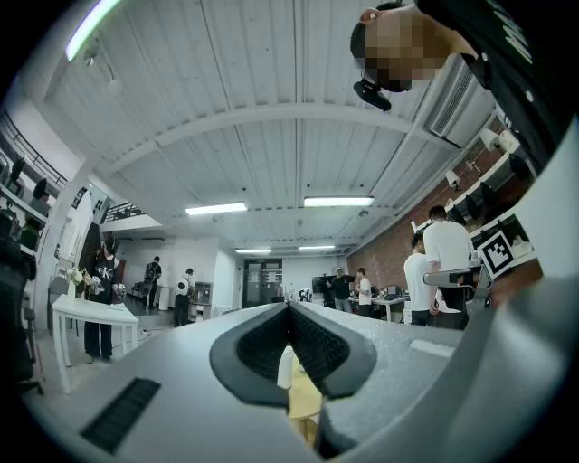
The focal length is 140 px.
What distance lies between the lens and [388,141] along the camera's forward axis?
147.1 centimetres

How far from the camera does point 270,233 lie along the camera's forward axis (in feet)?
14.36

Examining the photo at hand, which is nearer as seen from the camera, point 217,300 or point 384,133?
point 384,133

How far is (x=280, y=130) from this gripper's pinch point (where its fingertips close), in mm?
1896

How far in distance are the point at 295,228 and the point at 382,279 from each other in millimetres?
3080

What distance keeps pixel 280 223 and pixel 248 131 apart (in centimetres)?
254.9

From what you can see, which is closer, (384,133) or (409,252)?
(384,133)

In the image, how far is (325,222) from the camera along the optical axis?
375.4 centimetres

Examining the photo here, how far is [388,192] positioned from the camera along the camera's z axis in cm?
248.1

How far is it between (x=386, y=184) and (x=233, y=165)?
2797mm

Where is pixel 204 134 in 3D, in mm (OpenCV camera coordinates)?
(-1095, -1273, 1378)

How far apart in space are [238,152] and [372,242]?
14.877ft

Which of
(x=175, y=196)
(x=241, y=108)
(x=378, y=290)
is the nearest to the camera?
(x=241, y=108)

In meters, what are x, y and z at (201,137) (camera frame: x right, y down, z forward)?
(-1.157, -1.255, 1.416)

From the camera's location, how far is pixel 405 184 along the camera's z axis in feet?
7.22

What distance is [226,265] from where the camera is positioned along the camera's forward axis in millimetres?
4538

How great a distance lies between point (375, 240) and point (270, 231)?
3.40 meters

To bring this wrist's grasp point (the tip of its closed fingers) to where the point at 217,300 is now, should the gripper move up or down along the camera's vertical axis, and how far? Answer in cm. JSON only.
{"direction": "down", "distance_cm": 206.6}

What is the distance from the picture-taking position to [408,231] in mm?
2644

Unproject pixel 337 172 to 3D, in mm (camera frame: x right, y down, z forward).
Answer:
(816, -1000, 2092)

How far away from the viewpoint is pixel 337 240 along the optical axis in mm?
4858

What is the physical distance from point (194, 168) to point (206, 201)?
3.049 feet

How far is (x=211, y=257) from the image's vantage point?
3.92m

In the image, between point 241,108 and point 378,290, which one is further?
point 378,290

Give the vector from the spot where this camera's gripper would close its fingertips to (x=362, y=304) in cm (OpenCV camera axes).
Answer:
(166.9, 159.0, 258.0)

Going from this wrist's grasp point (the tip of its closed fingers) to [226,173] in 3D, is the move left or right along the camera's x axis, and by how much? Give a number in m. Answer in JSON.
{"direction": "left", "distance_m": 1.032}

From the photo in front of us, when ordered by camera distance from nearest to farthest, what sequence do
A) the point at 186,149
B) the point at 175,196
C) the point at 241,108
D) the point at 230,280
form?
the point at 241,108 → the point at 186,149 → the point at 175,196 → the point at 230,280
